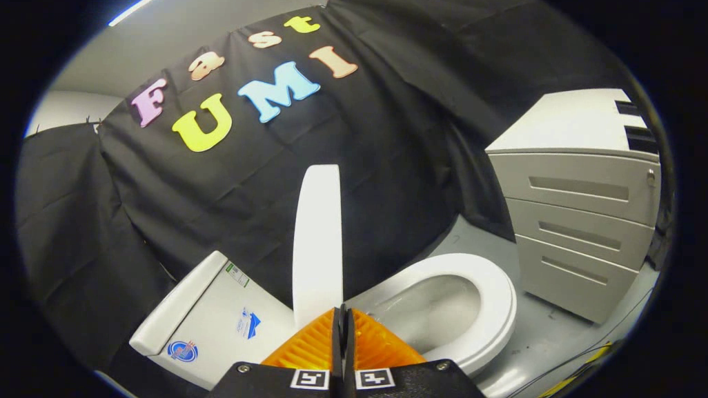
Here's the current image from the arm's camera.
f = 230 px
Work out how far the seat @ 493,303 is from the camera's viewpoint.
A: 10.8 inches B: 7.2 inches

A

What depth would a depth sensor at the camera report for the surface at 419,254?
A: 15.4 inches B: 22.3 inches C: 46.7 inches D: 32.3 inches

C

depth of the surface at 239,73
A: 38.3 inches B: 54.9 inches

A

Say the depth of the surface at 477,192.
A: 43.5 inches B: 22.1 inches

A

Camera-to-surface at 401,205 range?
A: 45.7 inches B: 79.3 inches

A

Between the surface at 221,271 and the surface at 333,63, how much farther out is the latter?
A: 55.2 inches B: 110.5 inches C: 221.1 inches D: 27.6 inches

D

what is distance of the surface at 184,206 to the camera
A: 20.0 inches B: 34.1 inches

B

